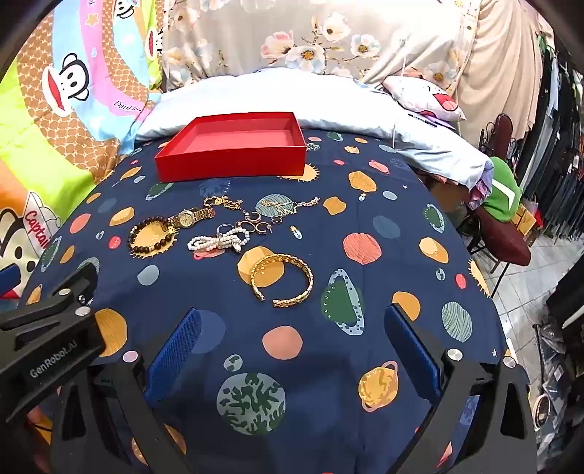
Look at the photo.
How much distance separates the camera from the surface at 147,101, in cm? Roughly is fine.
About 57 centimeters
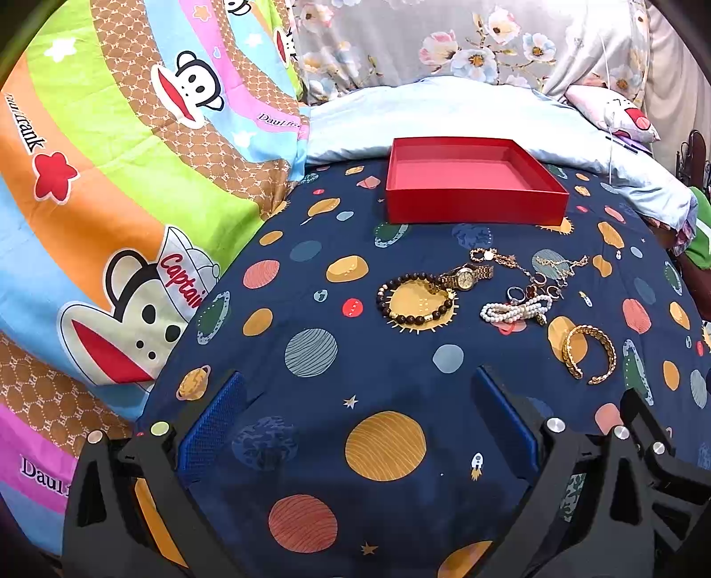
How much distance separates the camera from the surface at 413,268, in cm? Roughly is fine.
About 28 centimeters
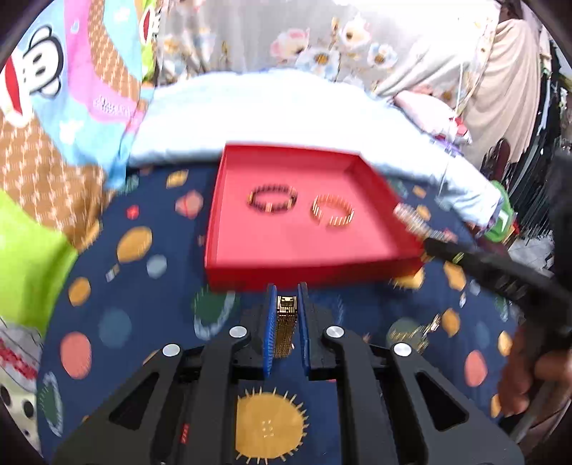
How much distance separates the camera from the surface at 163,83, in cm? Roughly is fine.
About 77 centimeters
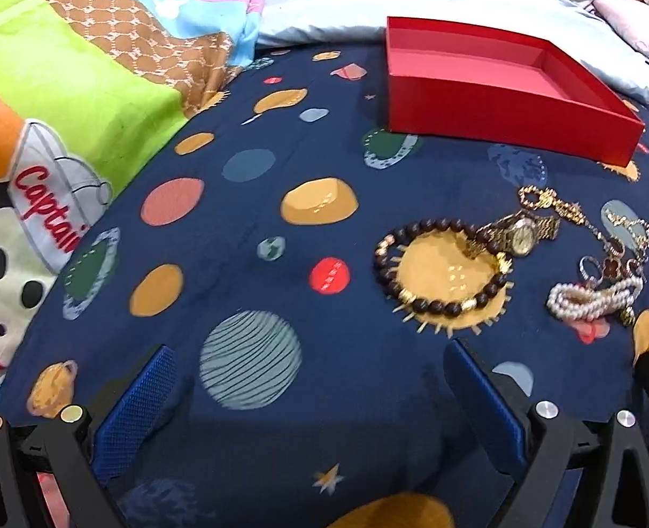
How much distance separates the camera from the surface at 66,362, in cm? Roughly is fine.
About 14 centimeters
